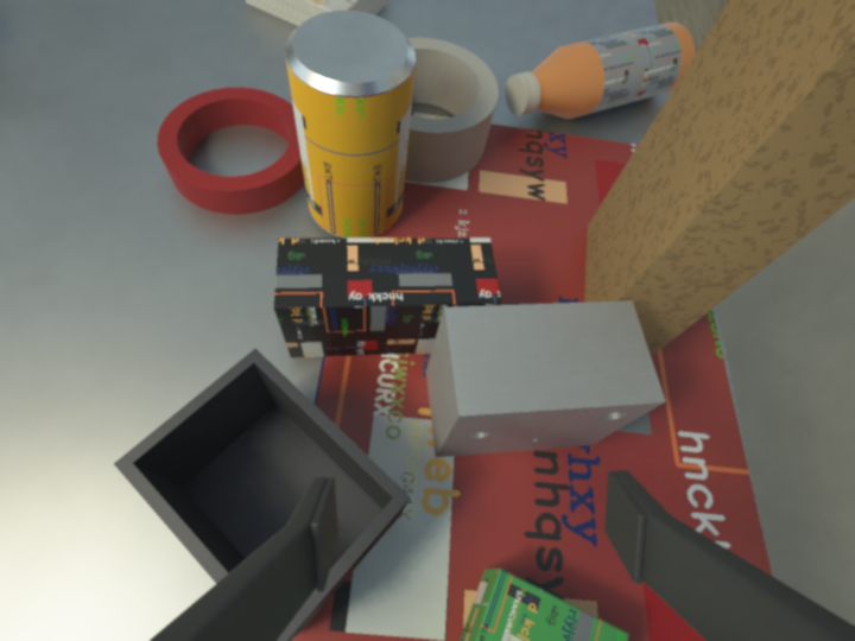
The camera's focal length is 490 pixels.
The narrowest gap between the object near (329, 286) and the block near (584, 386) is 1.1 cm.
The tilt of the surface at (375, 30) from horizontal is 0 deg.
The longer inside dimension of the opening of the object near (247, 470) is 8.7 cm.
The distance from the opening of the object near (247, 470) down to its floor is 6.1 cm.
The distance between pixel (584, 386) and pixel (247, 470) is 17.7 cm.
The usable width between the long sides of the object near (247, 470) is 6.1 cm.
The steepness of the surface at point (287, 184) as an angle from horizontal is 90 deg.
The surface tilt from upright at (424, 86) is 0 deg.
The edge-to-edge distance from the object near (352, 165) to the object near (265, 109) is 1.0 cm.
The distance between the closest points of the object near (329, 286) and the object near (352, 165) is 4.3 cm.
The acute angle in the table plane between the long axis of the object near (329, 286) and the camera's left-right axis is 5 deg.
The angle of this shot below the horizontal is 62 deg.
